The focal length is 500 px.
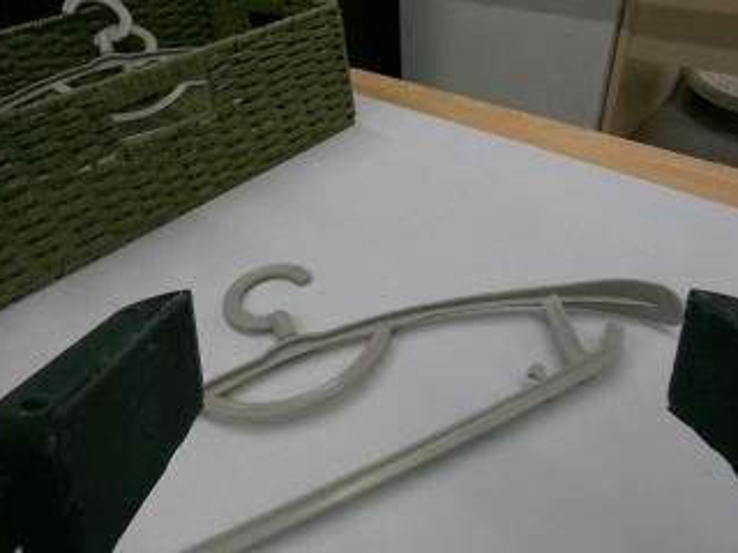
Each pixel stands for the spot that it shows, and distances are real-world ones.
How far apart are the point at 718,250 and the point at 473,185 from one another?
7.28 inches

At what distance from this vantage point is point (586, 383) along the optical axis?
0.267 m

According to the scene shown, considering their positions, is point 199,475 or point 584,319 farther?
point 584,319

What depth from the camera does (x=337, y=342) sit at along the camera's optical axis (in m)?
0.304

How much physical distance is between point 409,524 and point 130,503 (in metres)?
0.181

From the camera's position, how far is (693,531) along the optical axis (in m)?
0.208

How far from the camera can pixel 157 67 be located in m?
0.377

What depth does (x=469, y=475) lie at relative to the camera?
238 millimetres

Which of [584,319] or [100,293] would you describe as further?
[100,293]

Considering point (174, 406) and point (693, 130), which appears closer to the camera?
point (174, 406)

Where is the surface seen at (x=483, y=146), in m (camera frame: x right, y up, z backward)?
(0.109, 0.124, -0.471)

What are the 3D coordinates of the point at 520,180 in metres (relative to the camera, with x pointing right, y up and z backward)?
(0.129, 0.081, -0.420)

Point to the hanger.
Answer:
[420,316]

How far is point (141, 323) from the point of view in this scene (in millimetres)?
77

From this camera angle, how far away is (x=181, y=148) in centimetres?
41.4

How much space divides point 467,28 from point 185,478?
1.576 meters

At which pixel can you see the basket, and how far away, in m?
(132, 148), 0.387 m

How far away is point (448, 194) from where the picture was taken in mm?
417

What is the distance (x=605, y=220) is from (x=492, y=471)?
0.733 feet
